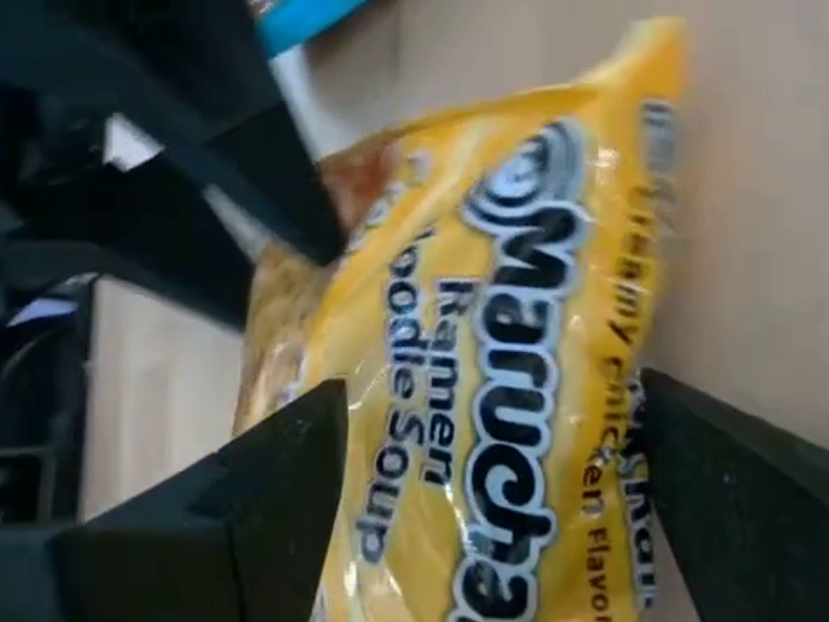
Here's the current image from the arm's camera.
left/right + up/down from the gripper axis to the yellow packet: left 0 centimetres, up 2 centimetres
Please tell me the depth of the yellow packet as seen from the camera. approximately 10 centimetres
